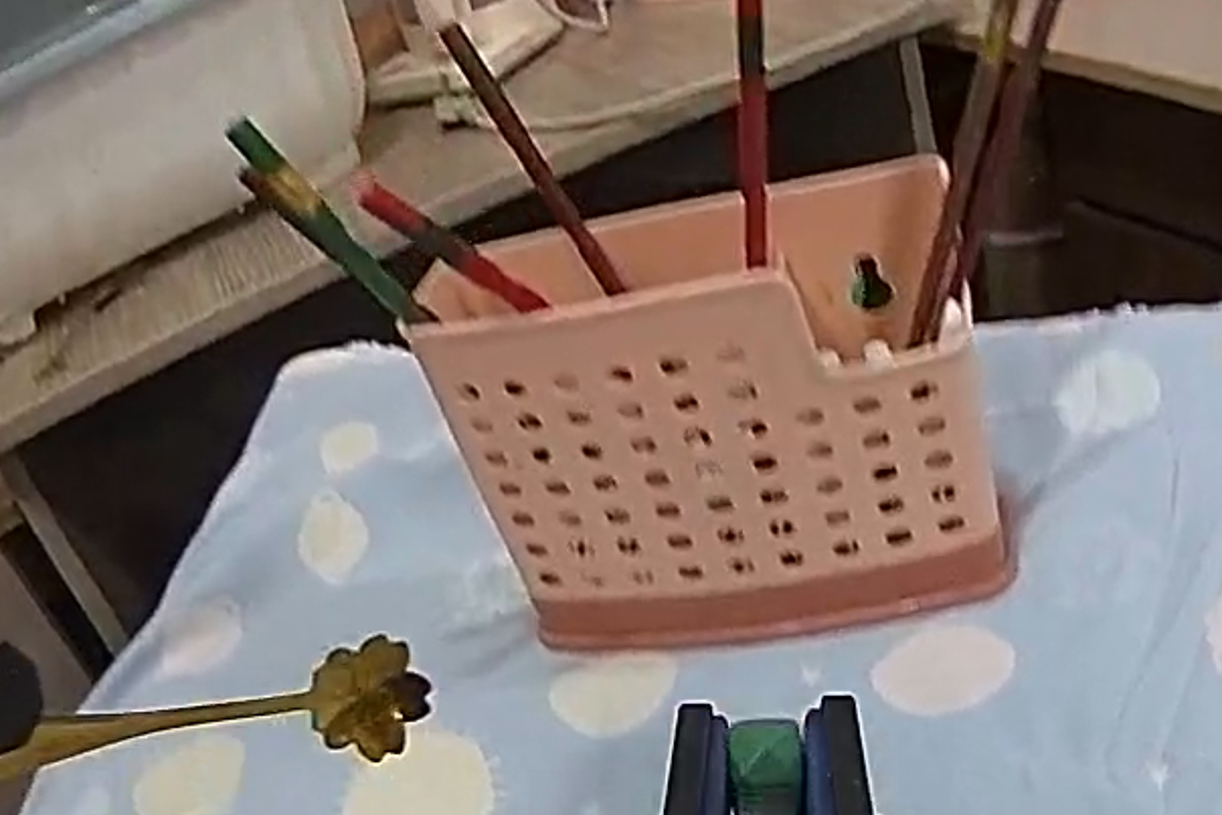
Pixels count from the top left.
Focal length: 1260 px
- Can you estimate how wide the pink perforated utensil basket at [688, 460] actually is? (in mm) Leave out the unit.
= 179
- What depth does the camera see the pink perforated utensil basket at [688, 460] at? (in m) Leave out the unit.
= 0.419
